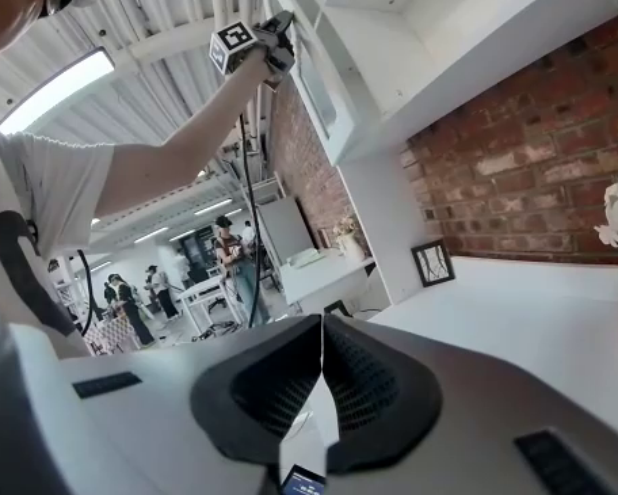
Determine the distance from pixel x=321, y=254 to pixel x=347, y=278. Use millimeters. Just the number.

776

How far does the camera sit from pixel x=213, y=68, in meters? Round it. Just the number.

1.56

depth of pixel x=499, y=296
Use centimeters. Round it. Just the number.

43

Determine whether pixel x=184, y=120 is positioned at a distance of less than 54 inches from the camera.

No.

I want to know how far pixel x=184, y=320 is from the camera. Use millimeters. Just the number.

3871

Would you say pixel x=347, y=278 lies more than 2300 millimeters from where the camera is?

No.

